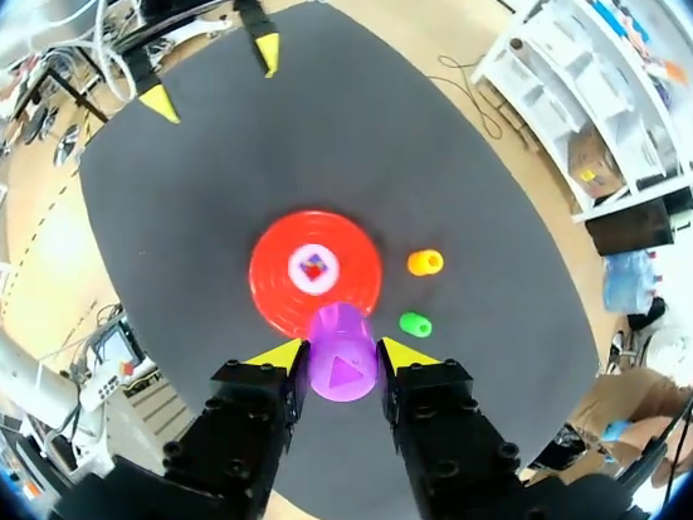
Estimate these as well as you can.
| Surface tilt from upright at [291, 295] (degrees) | 88 |
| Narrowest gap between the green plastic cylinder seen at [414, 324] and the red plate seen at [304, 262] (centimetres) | 4.5 |
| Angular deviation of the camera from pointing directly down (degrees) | 7 |
